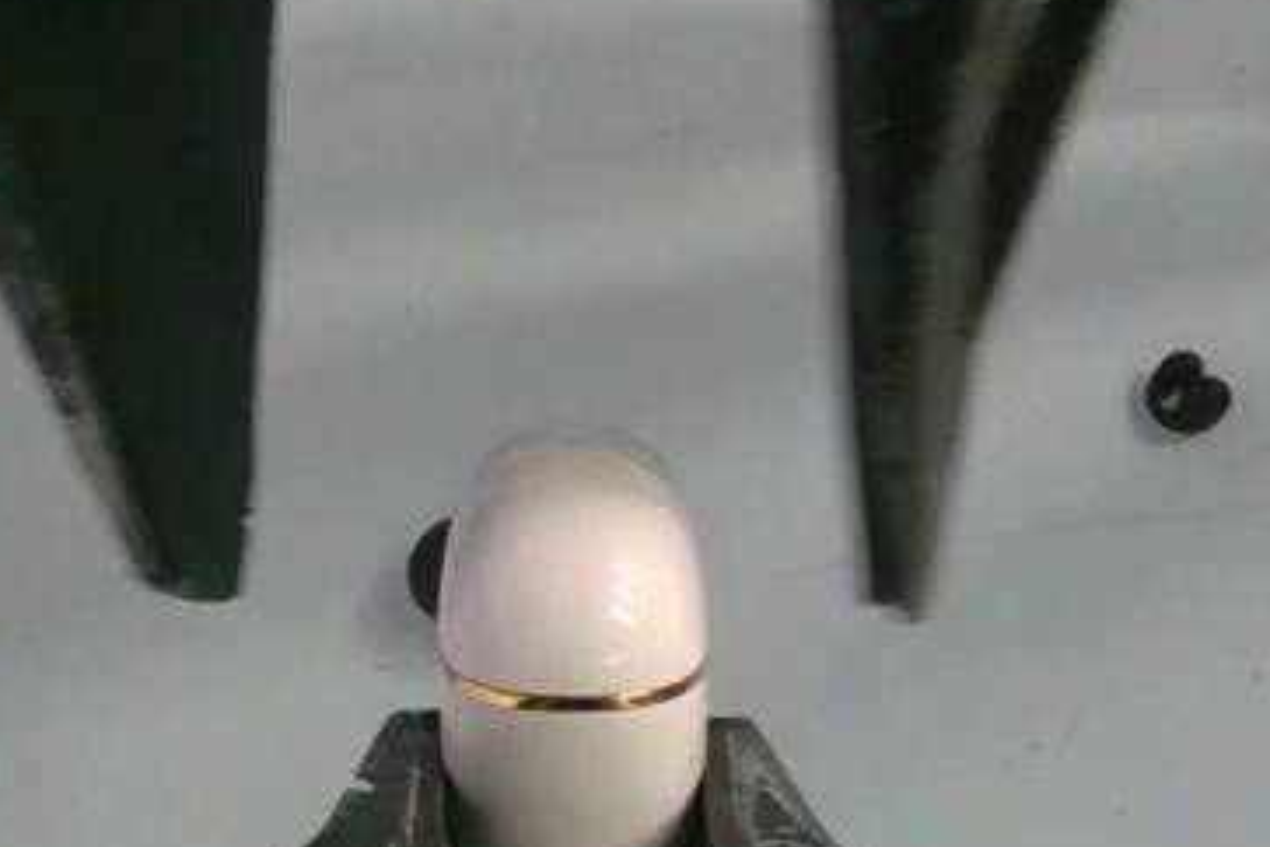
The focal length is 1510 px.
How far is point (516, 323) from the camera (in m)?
0.57
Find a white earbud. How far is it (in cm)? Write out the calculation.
Location: (575, 572)
Opposite edges: (446, 696), (704, 696)
Size in the image = 704 - 446 = 258 px
True size ≈ 2.1 cm
Depth = focal length × true size / size in the image = 1510 × 2.1 / 258 = 12.3 cm
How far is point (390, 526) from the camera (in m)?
0.54
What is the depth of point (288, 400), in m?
0.58
